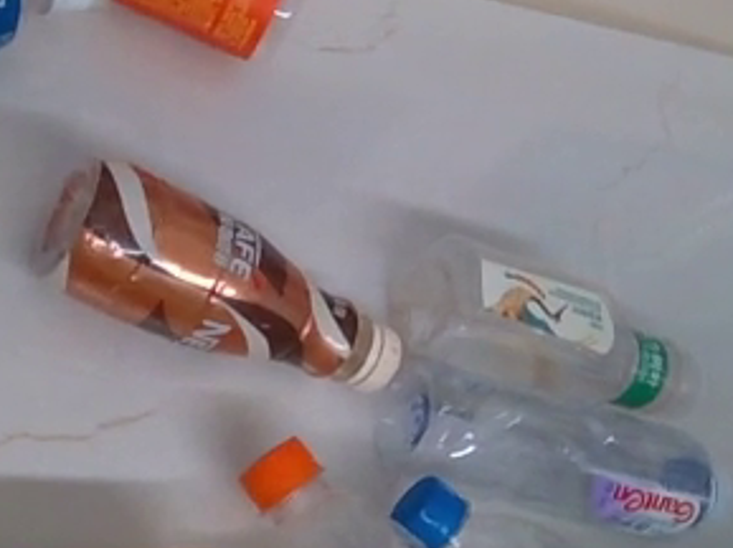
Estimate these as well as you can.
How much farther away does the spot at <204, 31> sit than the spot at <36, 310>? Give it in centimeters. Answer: 8.0 centimeters
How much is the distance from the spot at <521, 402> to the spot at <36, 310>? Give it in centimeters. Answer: 22.1 centimeters
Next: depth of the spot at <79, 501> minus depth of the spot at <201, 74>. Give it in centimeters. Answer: -12.4 centimeters
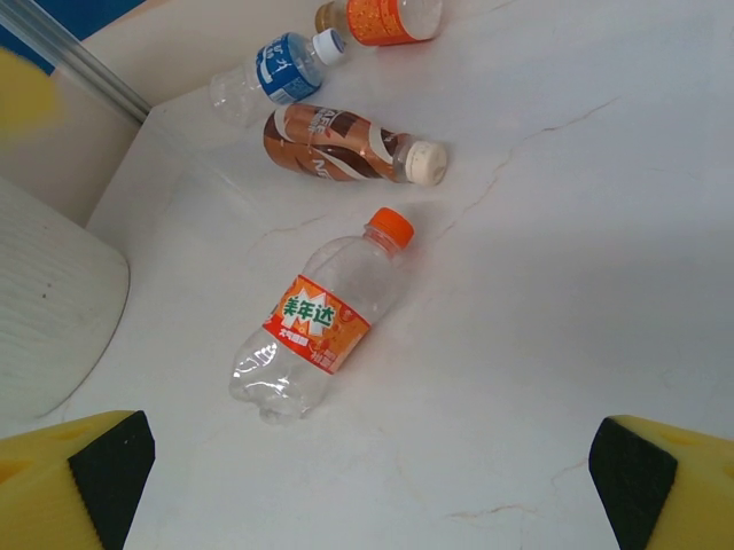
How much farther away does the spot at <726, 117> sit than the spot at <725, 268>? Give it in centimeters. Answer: 3.5 centimeters
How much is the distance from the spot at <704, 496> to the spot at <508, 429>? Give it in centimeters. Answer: 18.0 centimeters
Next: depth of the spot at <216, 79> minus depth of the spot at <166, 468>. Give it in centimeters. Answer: 15.9 centimeters
